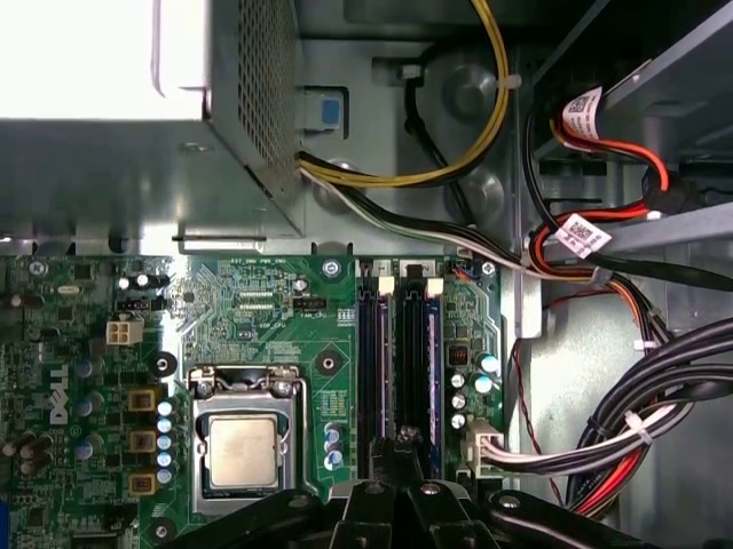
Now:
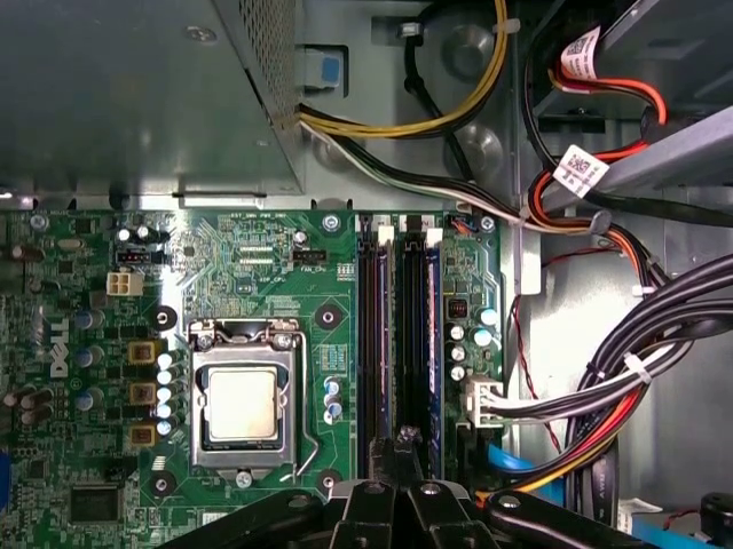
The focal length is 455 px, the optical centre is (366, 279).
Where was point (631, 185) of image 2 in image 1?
[633, 250]
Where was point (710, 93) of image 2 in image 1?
[712, 141]
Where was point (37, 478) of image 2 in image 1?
[36, 526]
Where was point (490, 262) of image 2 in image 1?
[491, 306]
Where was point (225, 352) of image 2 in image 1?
[225, 400]
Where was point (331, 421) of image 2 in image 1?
[331, 467]
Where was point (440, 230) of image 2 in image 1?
[441, 280]
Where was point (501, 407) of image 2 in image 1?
[501, 460]
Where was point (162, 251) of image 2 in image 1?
[161, 296]
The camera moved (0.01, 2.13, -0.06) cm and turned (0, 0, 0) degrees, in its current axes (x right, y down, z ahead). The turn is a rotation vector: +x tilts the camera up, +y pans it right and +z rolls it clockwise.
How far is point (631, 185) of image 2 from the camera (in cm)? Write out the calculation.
Match in image 1: (633, 250)
Lens distortion: small
Corrected for the turn = (633, 250) rotated by (0, 0, 0) degrees = (633, 250)
Disparity in y = 250 - 185 = 65 px
Pixels from centre = 250 - 279 = -29 px
Depth = (focal length * move down - pixels from centre * move ahead) / disparity = (455 * 2.13 - (-29) * (-0.06)) / 65 = (969.15 - 1.74) / 65 = 967.41 / 65 = 14.9 cm
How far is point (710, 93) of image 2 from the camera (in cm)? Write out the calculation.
Match in image 1: (712, 141)
Lens distortion: small
Corrected for the turn = (712, 141) rotated by (0, 0, 0) degrees = (712, 141)
Disparity in y = 141 - 93 = 48 px
Pixels from centre = 141 - 279 = -138 px
Depth = (focal length * move down - pixels from centre * move ahead) / disparity = (455 * 2.13 - (-138) * (-0.06)) / 48 = (969.15 - 8.28) / 48 = 960.87 / 48 = 20.0 cm
